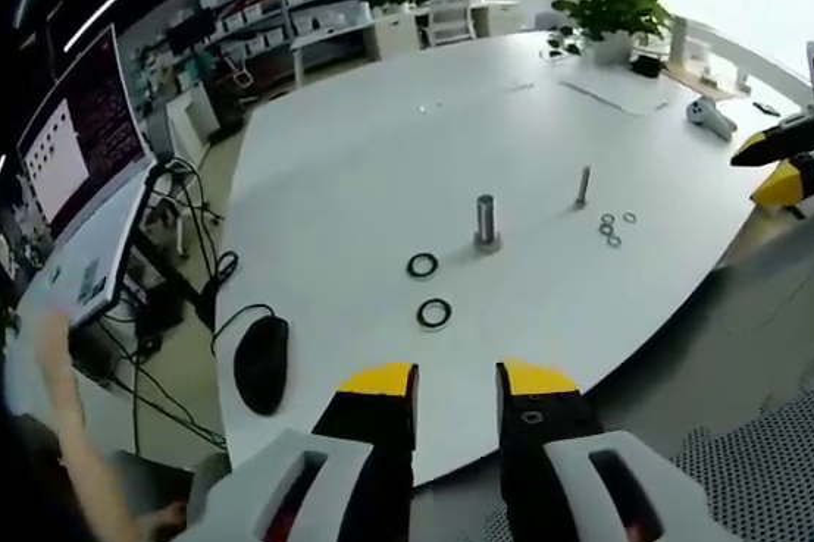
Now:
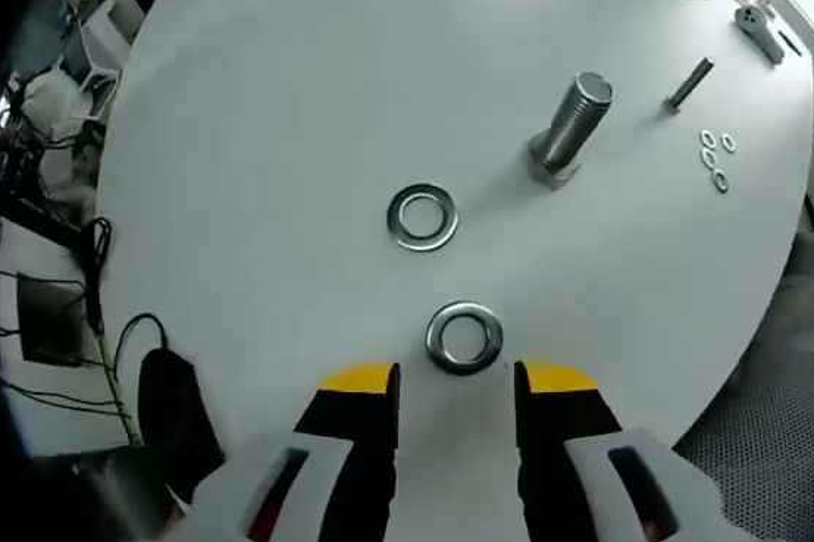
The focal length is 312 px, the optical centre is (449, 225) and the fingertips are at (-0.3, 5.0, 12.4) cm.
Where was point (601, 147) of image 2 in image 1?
[522, 233]
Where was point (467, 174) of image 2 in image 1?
[446, 246]
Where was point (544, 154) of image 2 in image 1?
[481, 236]
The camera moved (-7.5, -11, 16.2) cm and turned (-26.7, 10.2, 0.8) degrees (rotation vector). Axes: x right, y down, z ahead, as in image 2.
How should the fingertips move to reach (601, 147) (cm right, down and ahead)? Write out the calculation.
Same point in image 1: (522, 233)
Lens distortion: too large to triangulate
Depth by eye ≈ 18.0 cm
Right of the camera ≈ 9.9 cm
Down from the camera ≈ -5.0 cm
Offset = (right, down, depth) − fingertips = (9.9, -5.0, 18.0) − (-0.3, 5.0, 12.4) = (10.2, -10.0, 5.6) cm
Between the fingers? no
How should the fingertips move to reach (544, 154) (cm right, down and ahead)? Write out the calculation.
Same point in image 1: (481, 236)
Lens distortion: small
Corrected for the turn = (481, 236) rotated by (26.7, -10.2, -0.8) degrees = (424, 81)
Shift in x = 424 − 544 = -120 px
Pixels from centre = 424 − 449 = -25 px
Depth = (focal length × move right − pixels from centre × move ahead) ÷ shift = (312 × (-7.5) − (-25) × 16.2) ÷ (-120) = (-2340 − (-405)) ÷ (-120) = -1935 ÷ (-120) = 16.1 cm
Right of the camera ≈ 5.2 cm
Down from the camera ≈ -3.8 cm
Offset = (right, down, depth) − fingertips = (5.2, -3.8, 16.1) − (-0.3, 5.0, 12.4) = (5.5, -8.8, 3.7) cm
Between the fingers? no
